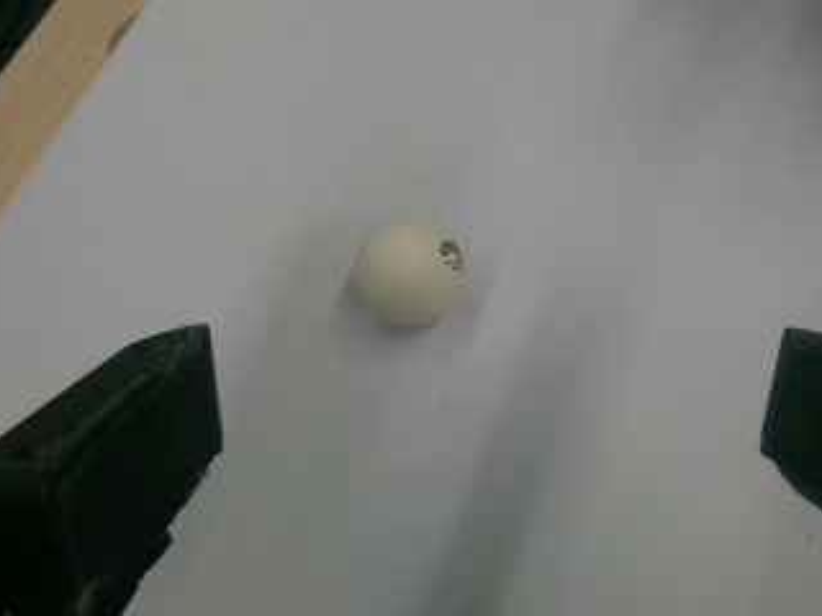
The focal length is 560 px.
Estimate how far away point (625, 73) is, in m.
0.256
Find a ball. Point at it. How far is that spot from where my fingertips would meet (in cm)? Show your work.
Where the fingertips would meet: pixel (489, 345), depth ≈ 11.4 cm
Ball: pixel (407, 270), depth ≈ 19.5 cm
Forward = object depth - fingertip depth = 19.5 - 11.4 = 8.1 cm
Right of the fingertips ≈ -2.2 cm
Down from the fingertips ≈ -2.1 cm
Total distance = √(forward² + right² + down²) = √(8.1² + (-2.2)² + (-2.1)²) = 8.7 cm
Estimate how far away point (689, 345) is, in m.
0.207
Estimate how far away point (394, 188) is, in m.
0.254
